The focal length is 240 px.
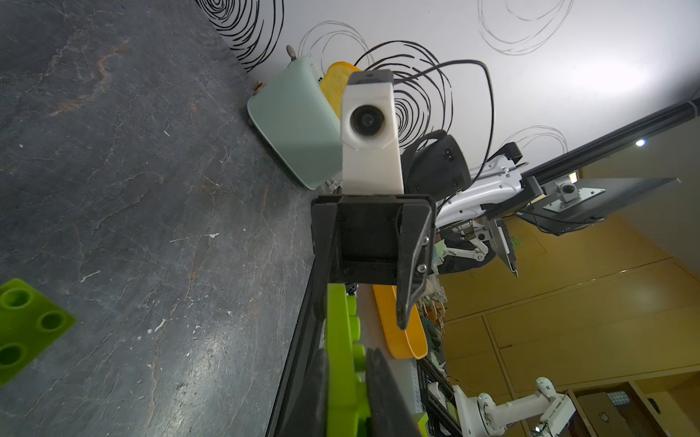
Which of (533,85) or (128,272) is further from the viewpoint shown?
(533,85)

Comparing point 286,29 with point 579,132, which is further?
point 579,132

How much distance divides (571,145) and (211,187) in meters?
0.87

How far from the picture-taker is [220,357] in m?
0.29

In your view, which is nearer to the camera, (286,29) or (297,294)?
(297,294)

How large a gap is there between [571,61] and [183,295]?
34.44 inches

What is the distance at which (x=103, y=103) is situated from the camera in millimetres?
291

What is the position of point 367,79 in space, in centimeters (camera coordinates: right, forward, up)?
(1.2, 15.4, 8.3)

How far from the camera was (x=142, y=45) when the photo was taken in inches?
14.60

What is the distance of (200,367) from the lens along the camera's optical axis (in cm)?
26.7

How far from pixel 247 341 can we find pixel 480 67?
72.5 cm

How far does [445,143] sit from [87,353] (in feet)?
1.19

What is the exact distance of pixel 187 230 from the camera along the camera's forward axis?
0.32m

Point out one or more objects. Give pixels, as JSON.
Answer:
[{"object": "square lime brick", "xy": [27, 329]}]

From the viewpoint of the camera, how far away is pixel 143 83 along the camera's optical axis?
0.35m

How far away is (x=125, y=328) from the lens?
0.23 meters

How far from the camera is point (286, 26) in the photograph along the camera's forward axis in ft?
1.94

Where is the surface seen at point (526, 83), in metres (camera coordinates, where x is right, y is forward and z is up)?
(0.437, 0.598, 0.314)
